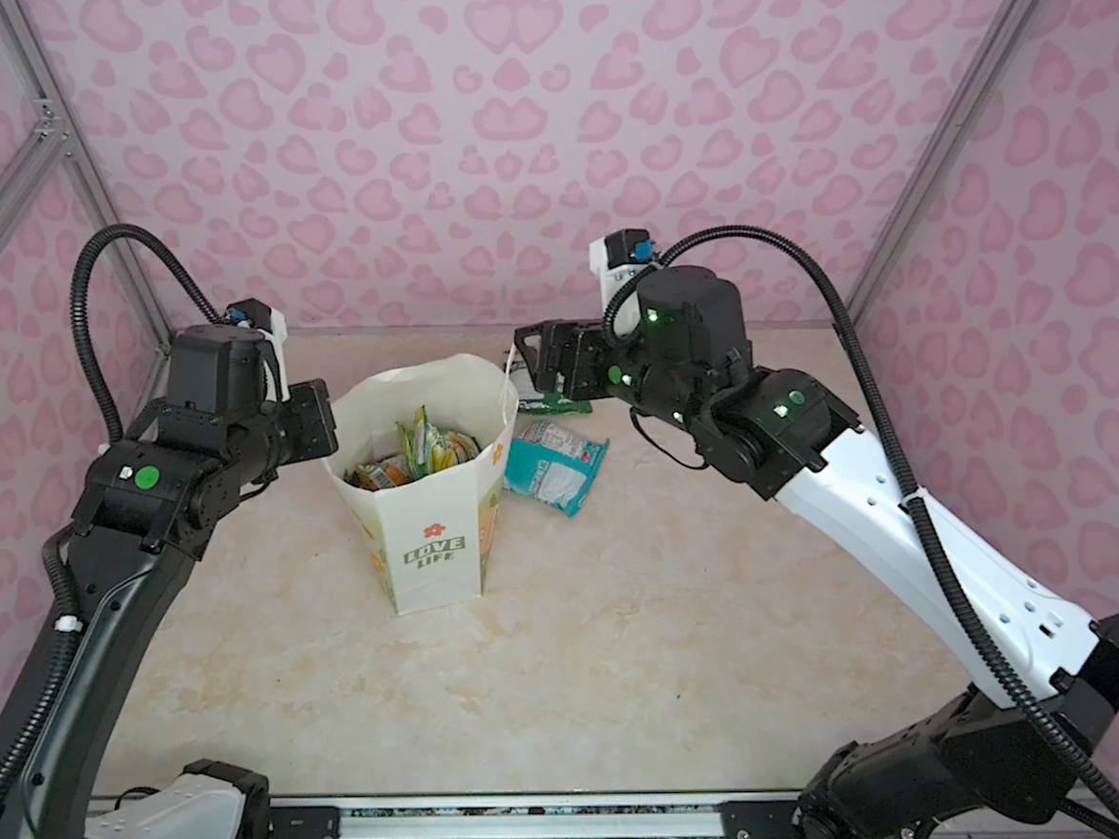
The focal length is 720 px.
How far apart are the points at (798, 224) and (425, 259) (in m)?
0.588
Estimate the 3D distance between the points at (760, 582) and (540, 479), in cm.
31.5
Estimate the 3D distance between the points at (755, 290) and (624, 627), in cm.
63.3
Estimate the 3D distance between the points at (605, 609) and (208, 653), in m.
0.496
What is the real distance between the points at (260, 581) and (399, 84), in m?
0.678
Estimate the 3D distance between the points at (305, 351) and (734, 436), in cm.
86.7
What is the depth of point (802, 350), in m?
1.224
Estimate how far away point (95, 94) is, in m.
0.937
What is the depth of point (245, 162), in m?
1.022
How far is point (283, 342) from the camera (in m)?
0.641
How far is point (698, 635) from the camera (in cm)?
89.6
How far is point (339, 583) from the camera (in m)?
0.941
